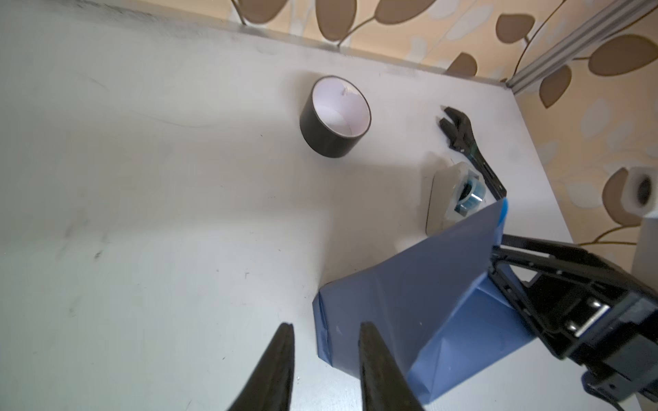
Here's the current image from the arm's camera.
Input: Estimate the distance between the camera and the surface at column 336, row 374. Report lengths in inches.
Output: 9.8 in
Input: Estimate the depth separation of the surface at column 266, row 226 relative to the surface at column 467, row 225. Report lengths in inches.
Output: 5.5 in
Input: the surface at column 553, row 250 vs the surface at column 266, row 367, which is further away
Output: the surface at column 553, row 250
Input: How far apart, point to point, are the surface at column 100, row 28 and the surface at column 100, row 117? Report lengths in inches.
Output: 4.2 in
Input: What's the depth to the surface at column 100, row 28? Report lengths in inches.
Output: 10.2 in
